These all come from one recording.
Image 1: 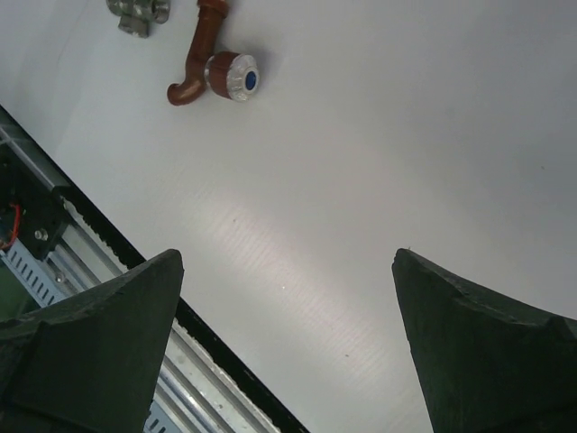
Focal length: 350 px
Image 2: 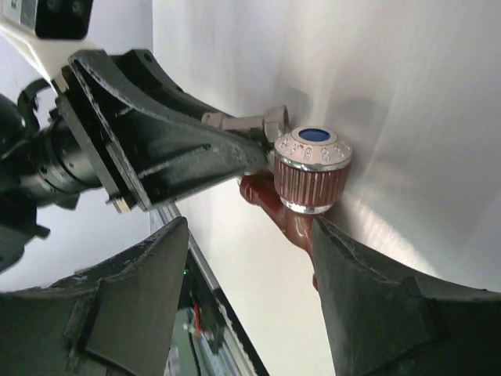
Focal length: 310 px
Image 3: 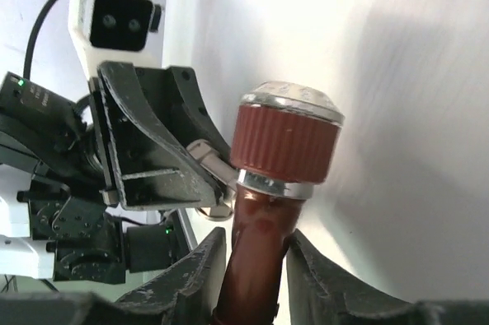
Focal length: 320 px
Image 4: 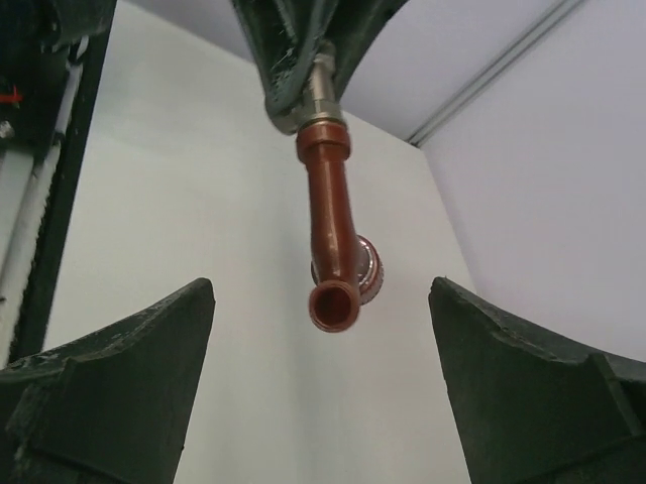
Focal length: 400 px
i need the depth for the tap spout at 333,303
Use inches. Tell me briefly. The depth is 6.2in.
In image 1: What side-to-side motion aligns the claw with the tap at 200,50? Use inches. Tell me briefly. Just about 3.0in to the left.
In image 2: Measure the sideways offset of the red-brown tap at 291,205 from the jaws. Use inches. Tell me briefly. It's 0.9in to the right.
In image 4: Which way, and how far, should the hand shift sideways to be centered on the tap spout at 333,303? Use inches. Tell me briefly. Just about 0.2in to the right.
